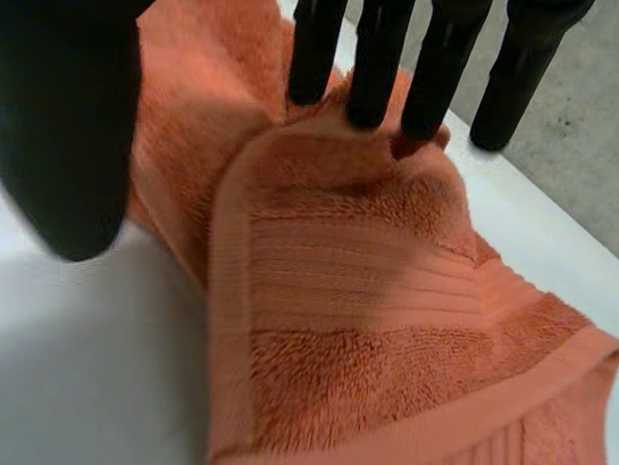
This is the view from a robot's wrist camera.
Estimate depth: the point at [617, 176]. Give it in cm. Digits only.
52.1
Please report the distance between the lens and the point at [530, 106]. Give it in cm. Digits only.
55.7
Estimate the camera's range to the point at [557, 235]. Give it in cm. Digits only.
44.7
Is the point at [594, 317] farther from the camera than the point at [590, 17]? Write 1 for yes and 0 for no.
0
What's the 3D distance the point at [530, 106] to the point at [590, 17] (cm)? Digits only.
11.1
